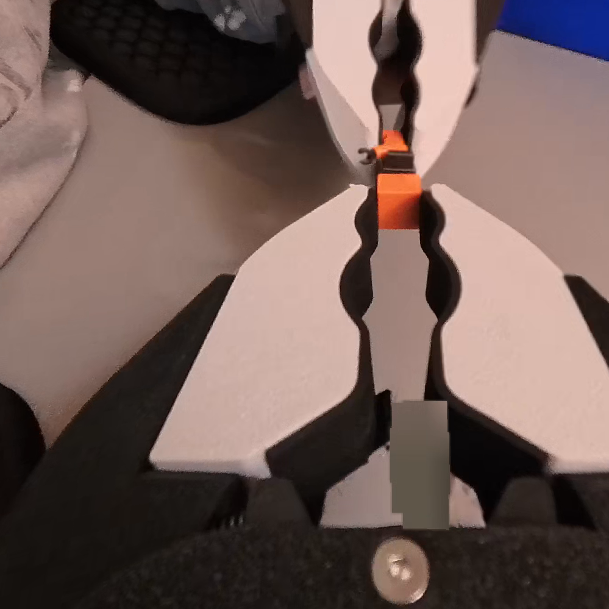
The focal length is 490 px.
<question>How much is the distance from the orange head block at pixel (397, 201) to the spot at (6, 120)?</question>
<answer>22.6 cm.</answer>
<question>am i right that the spot at (6, 120) is further from camera than the orange head block at pixel (397, 201)</question>
<answer>Yes.</answer>
<question>Roughly how far is the spot at (326, 30) from the spot at (537, 140) in the actual scene?</question>
<answer>21.3 cm.</answer>
<question>How far do you reckon the spot at (270, 44) is from the spot at (438, 204)?</question>
<answer>28.9 cm.</answer>
<question>Could you figure out which of the spot at (438, 204) and the spot at (111, 449) is farther away?</question>
<answer>The spot at (438, 204).</answer>
<question>Where along the depth axis is the spot at (270, 44), counting from the camera?</question>
<answer>34.1 cm.</answer>
